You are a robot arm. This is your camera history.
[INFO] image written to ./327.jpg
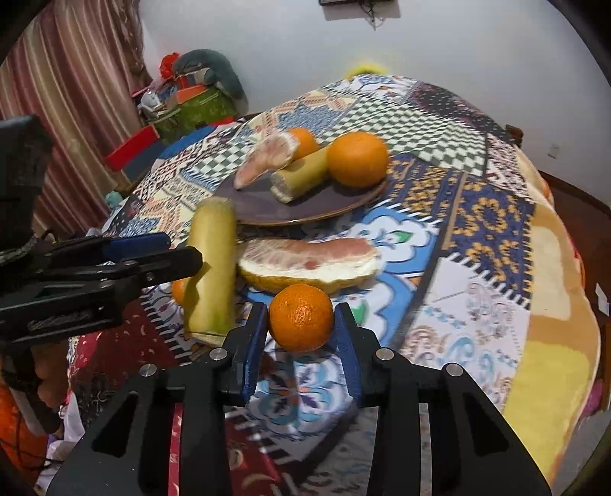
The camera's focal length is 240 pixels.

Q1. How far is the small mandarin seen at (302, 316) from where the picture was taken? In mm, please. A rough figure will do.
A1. 112 mm.

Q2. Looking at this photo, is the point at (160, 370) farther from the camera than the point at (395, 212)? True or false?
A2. False.

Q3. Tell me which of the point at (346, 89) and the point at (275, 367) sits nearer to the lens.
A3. The point at (275, 367).

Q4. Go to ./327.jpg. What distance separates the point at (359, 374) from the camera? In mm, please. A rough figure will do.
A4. 68 mm.

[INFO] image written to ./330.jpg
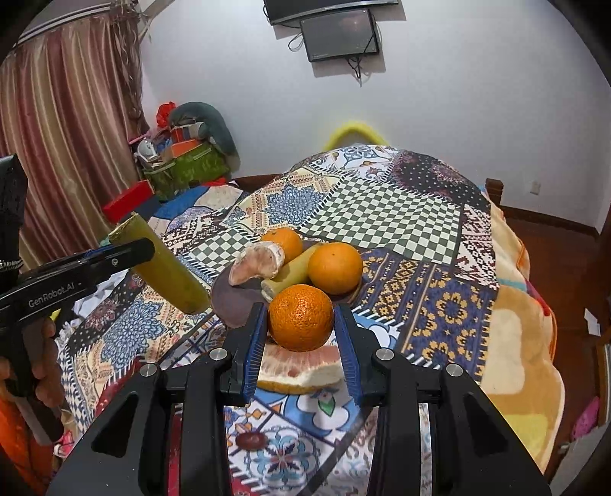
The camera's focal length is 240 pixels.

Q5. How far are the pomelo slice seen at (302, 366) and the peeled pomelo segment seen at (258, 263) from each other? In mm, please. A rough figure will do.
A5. 139 mm.

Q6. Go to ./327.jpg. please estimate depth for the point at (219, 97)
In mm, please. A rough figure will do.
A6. 1349 mm.

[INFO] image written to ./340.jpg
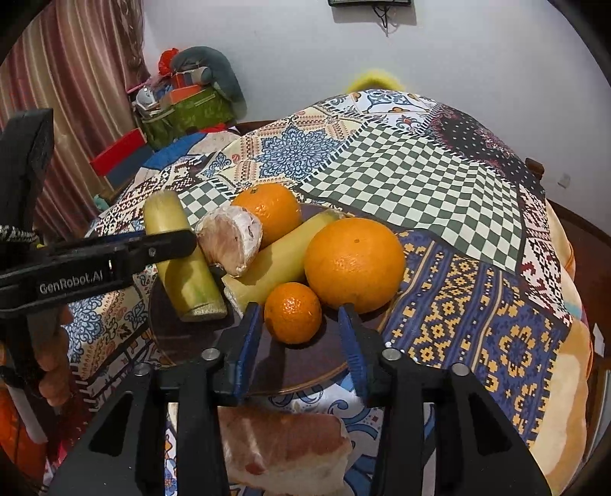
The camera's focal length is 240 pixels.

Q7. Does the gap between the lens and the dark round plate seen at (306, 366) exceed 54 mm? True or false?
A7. True.

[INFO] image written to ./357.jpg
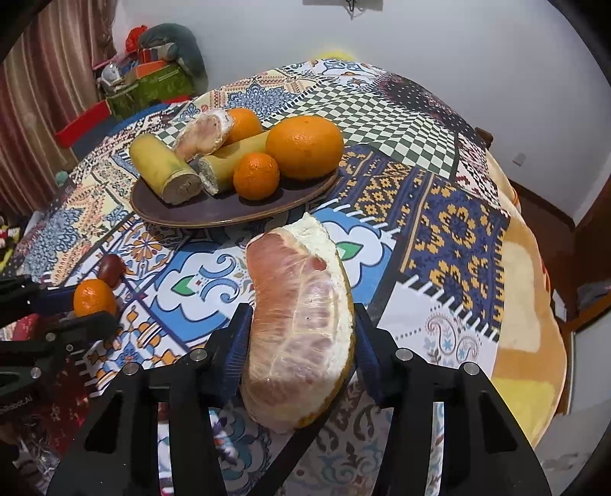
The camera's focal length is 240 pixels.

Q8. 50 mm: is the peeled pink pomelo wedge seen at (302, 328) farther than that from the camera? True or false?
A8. True.

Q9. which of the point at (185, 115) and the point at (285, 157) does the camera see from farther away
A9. The point at (185, 115).

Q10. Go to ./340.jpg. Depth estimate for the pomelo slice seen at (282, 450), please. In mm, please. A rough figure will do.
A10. 89 mm.

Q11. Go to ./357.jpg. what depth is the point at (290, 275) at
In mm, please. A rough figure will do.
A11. 117 mm.

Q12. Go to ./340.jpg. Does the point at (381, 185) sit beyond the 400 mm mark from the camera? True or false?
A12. False.

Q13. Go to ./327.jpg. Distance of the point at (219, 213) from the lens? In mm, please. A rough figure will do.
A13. 171 mm.

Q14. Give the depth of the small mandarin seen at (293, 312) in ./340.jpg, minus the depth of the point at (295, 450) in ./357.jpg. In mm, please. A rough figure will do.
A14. 49 mm.

